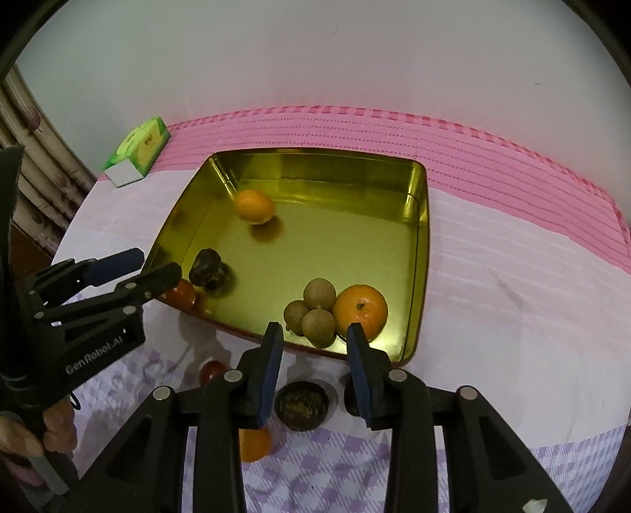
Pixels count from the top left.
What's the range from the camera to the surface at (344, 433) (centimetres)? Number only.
15
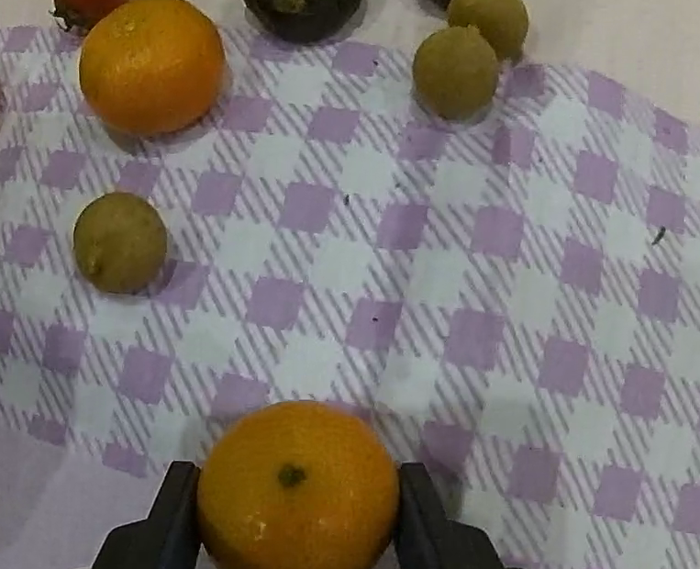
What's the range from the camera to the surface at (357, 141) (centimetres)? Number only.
15
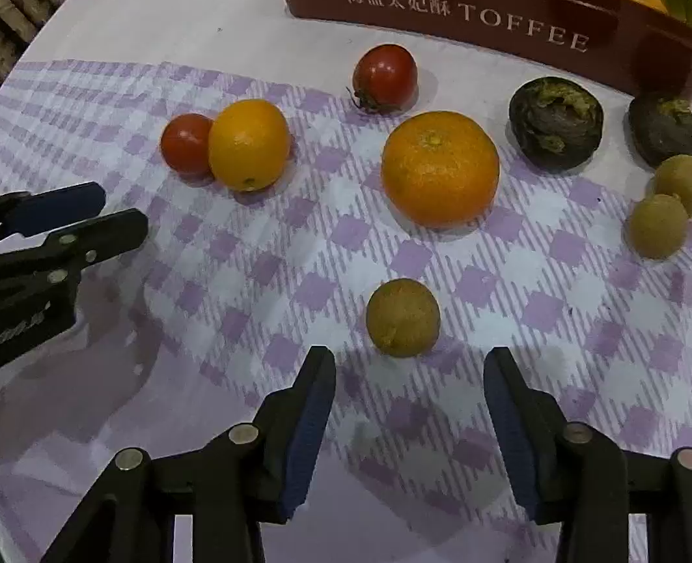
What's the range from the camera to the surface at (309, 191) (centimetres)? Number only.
16
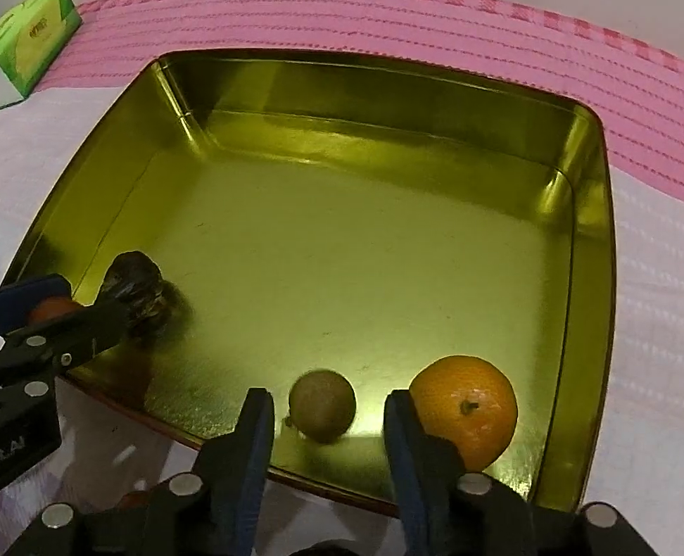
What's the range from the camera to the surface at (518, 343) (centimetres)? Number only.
17
